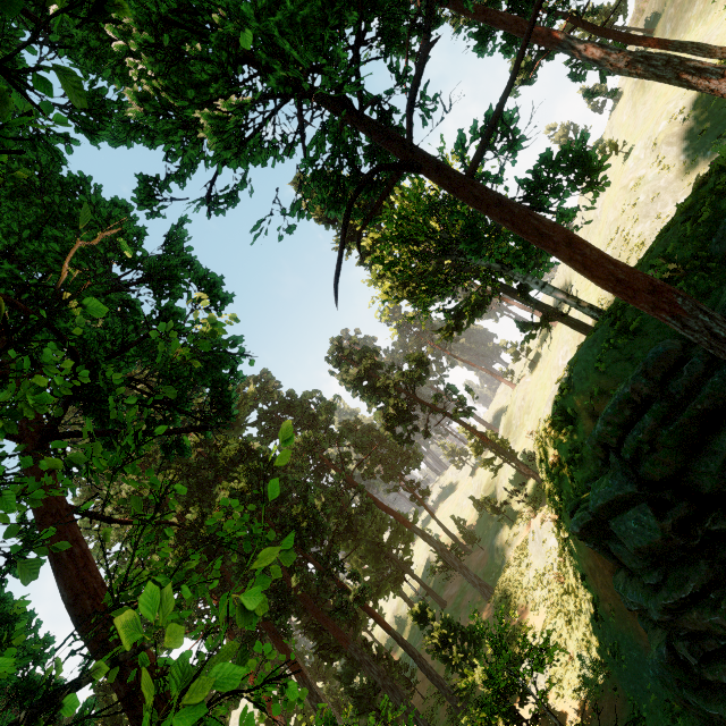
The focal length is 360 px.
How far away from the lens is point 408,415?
3362 centimetres

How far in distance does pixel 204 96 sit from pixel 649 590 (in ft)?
50.2

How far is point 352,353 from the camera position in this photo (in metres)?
36.5

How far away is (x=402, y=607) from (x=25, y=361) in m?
80.8

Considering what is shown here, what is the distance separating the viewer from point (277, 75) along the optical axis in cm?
797

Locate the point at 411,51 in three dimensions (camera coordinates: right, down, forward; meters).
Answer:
(2.98, -19.23, 22.42)

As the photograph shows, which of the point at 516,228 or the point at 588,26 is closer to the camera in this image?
the point at 516,228

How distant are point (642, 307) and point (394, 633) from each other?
25.8m

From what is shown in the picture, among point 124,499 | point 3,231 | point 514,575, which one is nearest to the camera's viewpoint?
point 124,499

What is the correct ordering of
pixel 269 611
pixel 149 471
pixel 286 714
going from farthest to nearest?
pixel 286 714 > pixel 269 611 > pixel 149 471

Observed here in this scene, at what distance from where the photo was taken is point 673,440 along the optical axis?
806 centimetres

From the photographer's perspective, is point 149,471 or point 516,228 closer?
point 149,471

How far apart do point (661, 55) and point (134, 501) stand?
66.7 feet

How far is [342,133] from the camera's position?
8.72 metres

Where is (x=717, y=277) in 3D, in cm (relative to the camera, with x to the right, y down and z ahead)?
(933, -225, 955)

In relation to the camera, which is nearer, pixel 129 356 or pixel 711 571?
pixel 711 571

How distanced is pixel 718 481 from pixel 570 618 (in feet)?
44.3

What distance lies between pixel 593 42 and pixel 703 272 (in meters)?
11.1

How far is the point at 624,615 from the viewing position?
1284 cm

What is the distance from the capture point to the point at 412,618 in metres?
21.4

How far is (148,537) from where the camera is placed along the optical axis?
5.11 meters

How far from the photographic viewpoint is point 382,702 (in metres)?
9.41

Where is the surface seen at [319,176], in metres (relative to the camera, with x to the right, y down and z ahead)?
(-1.42, -6.06, 11.78)
